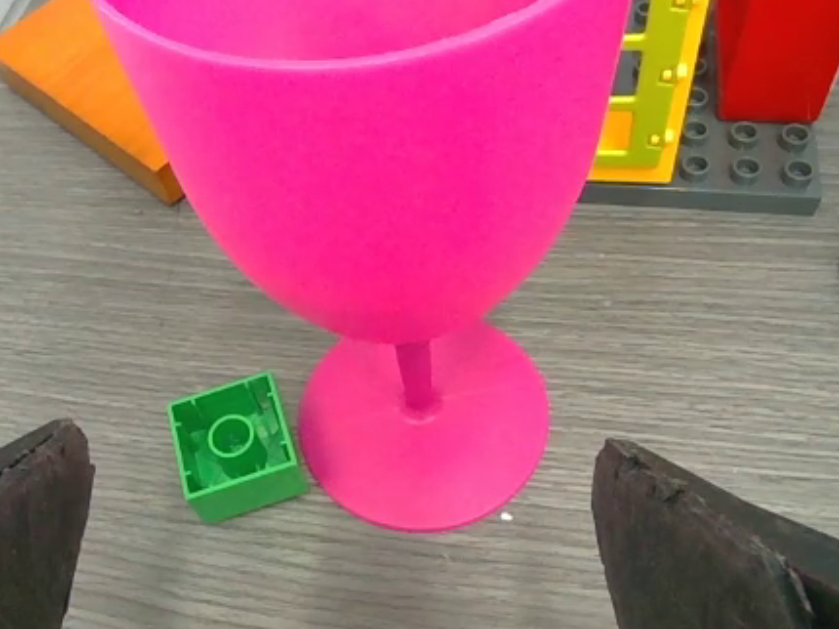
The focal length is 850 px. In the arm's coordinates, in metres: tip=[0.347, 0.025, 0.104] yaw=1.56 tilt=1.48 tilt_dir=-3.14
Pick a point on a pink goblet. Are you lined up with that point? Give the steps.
Pink goblet: at (371, 100)
Where the gripper would land if lowered straight down: (392, 622)
Gap right in the picture ≈ 0.013 m, ignoring height (the point only appears left of the landing spot because of the viewpoint)
Gap up in the picture ≈ 0.014 m
Picture right, in the arm's axes = (cos(yaw), sin(yaw)) = (cos(1.56), sin(1.56)) = (0.011, 1.000)
Picture up, in the arm's axes = (-sin(yaw), cos(yaw)) = (-1.000, 0.011)
Move = gap right * picture right + gap up * picture up = 0.013 * (0.011, 1.000) + 0.014 * (-1.000, 0.011) = (-0.014, 0.013) m
New position = tip + move = (0.347, 0.025) + (-0.014, 0.013) = (0.333, 0.038) m
Distance to move = sqrt((-0.014)^2 + 0.013^2) = 0.019 m
Lined up (within 0.02 m)? 0.019 < 0.02, so yes
